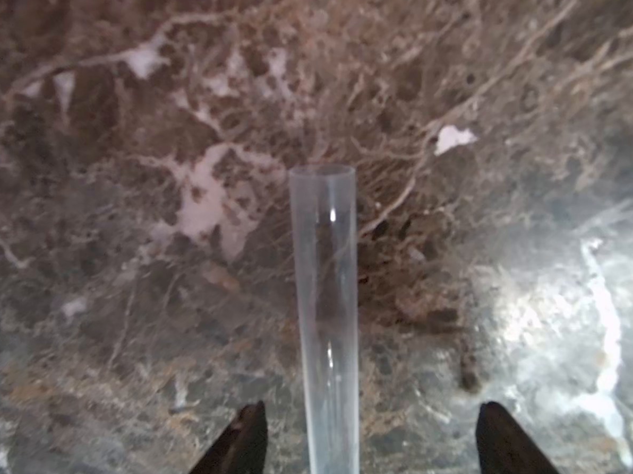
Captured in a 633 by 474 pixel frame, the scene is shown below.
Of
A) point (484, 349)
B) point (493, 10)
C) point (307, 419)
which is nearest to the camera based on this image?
point (493, 10)

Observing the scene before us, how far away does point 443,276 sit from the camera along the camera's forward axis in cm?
9.1

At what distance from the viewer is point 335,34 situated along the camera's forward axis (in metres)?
0.078

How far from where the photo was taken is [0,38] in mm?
98

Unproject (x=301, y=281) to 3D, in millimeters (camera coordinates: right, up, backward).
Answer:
(-3, -11, -100)

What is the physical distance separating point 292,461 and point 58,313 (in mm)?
85

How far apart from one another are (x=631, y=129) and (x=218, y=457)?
0.111 metres

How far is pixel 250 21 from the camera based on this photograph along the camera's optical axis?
0.082 meters

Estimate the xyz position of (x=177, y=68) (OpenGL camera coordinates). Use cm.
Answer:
(-3.2, 3.8, -9.0)

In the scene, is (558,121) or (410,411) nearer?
(558,121)

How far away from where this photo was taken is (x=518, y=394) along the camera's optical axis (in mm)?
97

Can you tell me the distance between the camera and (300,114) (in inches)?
3.39

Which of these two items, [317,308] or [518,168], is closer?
[518,168]

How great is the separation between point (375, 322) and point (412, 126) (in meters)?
0.050

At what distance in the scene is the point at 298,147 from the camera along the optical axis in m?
0.089

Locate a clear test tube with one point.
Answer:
(326, 327)

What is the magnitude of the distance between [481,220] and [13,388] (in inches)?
6.31

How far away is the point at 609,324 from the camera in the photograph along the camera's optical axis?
3.31 inches
